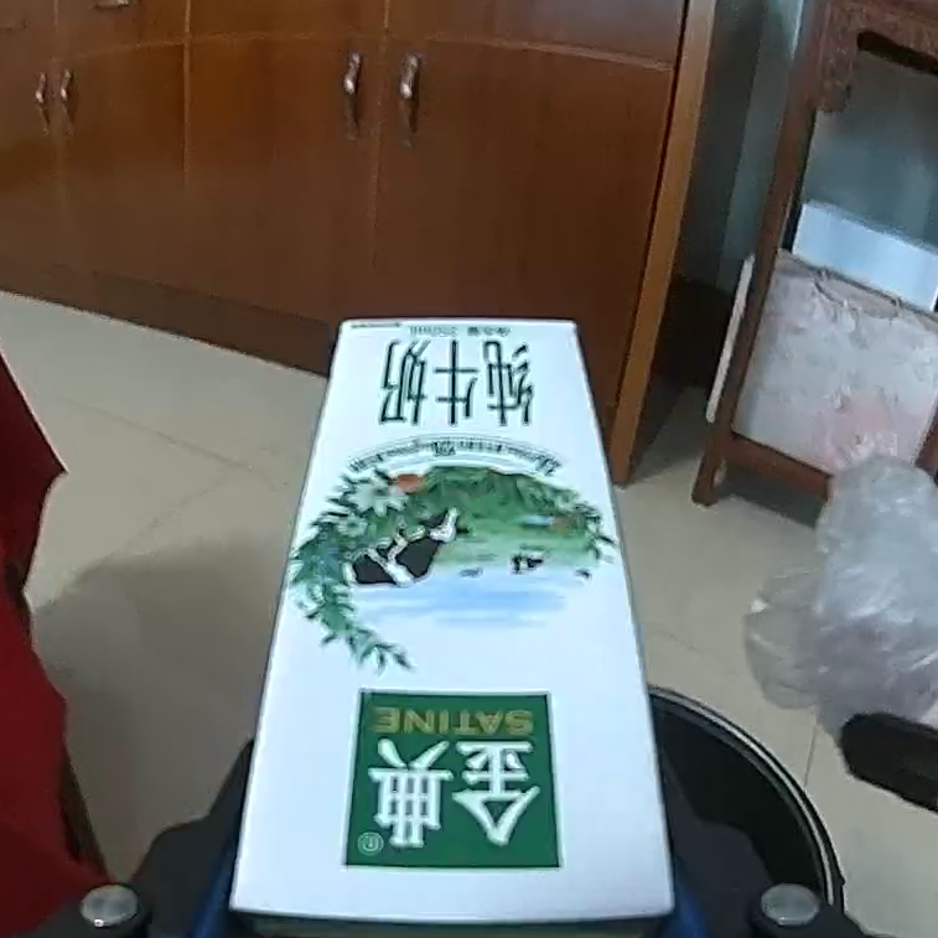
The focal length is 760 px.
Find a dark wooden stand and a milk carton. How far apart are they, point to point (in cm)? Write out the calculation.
Dark wooden stand: pixel (901, 218), depth ≈ 94.5 cm
Milk carton: pixel (455, 615), depth ≈ 10.8 cm
Gap in the image plane ≈ 92.1 cm
Depth gap = 94.5 - 10.8 = 83.7 cm
Straight-line distance = √(gap in the image plane² + depth gap²) = √(92.1² + 83.7²) = 124.5 cm
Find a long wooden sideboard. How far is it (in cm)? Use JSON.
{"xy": [343, 131], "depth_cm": 91.7}
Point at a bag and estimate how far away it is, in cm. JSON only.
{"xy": [889, 615], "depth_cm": 15.4}
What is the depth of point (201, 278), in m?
1.193
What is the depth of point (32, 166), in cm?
123.5
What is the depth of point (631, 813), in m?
0.088
